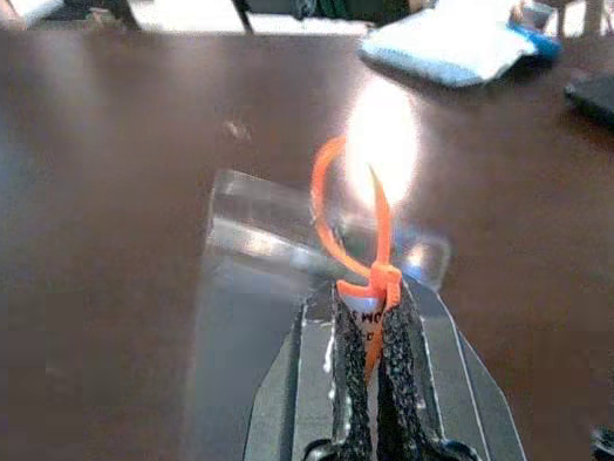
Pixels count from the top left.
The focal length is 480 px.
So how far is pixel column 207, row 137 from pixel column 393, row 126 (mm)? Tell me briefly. Straight line: 156 mm.
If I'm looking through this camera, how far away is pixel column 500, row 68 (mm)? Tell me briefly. Somewhere near 446 mm.
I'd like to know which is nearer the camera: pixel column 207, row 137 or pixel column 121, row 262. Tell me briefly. Pixel column 121, row 262, I think.
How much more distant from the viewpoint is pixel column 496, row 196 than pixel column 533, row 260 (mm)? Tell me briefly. Roughly 49 mm farther from the camera.
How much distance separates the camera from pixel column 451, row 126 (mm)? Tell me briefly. 402 mm from the camera.
